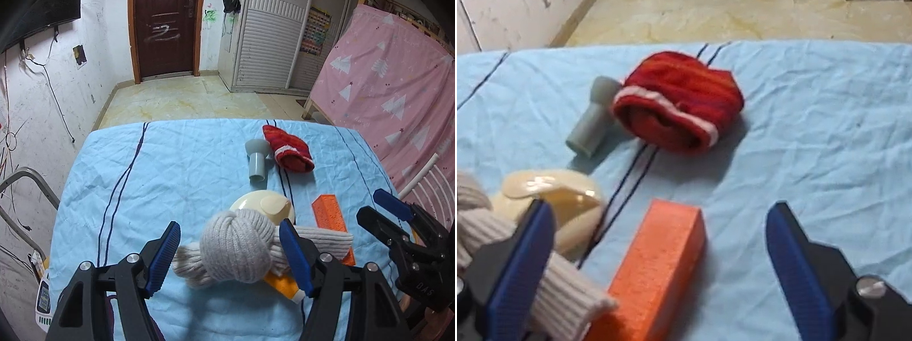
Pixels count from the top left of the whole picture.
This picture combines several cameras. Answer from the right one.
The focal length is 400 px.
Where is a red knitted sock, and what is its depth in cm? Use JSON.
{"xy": [682, 111], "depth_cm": 22.4}
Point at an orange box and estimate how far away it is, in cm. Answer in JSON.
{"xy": [647, 302], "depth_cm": 14.2}
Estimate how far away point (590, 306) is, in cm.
12.7
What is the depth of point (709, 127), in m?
0.21
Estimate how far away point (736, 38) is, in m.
1.74
